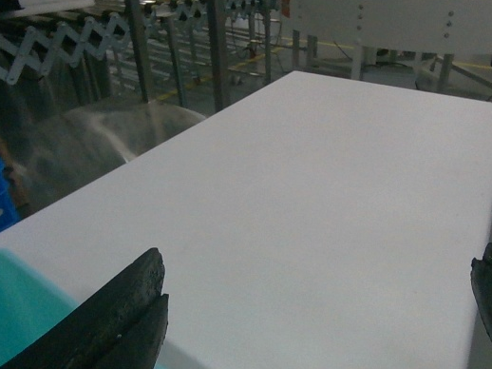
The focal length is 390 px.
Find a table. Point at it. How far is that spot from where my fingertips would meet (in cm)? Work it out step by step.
Where the fingertips would meet: at (323, 253), depth ≈ 10.0 cm
Table: at (338, 204), depth ≈ 48.7 cm
Ahead = object depth − fingertip depth = 48.7 − 10.0 = 38.7 cm
Right of the fingertips ≈ 5.2 cm
Down from the fingertips ≈ 2.6 cm
Total distance = √(ahead² + right² + down²) = √(38.7² + 5.2² + 2.6²) = 39.1 cm
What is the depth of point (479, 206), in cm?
48.4
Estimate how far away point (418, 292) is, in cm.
36.6
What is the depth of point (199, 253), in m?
0.410
